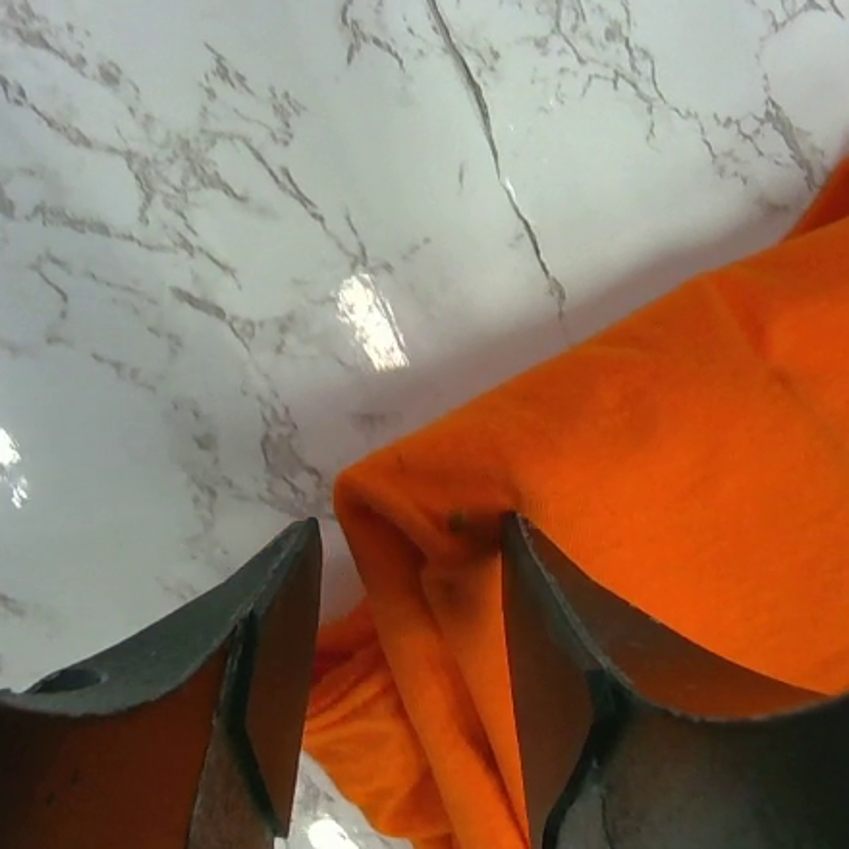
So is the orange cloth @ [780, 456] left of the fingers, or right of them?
right
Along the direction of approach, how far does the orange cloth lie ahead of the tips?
~2.4 centimetres
